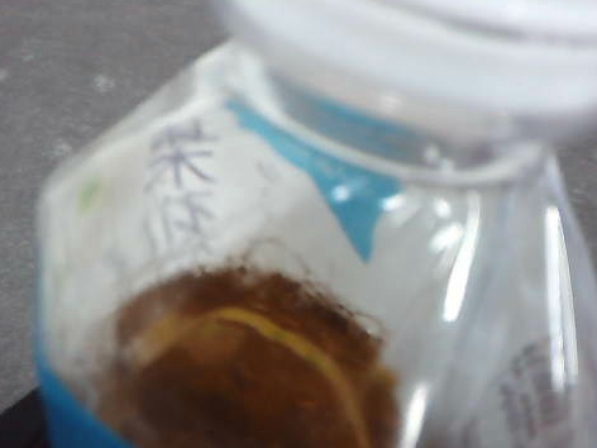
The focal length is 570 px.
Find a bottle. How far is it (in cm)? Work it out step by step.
Location: (343, 334)
Endpoints: (39, 217), (574, 217)
Apparent size = 574 - 39 = 535 px
Actual size: about 30.8 cm
Depth = focal length * actual size / apparent size = 570 * 30.8 / 535 = 32.8 cm
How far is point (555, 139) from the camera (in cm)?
40.8
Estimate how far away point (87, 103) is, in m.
0.368
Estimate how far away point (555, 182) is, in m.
0.369
